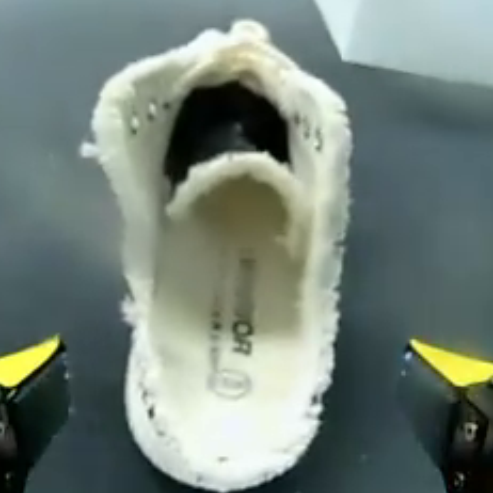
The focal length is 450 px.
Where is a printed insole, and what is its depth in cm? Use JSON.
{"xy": [235, 370], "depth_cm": 16.9}
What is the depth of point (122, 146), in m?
0.152
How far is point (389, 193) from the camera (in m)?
0.282
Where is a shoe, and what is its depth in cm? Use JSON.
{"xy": [235, 423], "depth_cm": 15.2}
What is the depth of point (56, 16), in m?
0.394
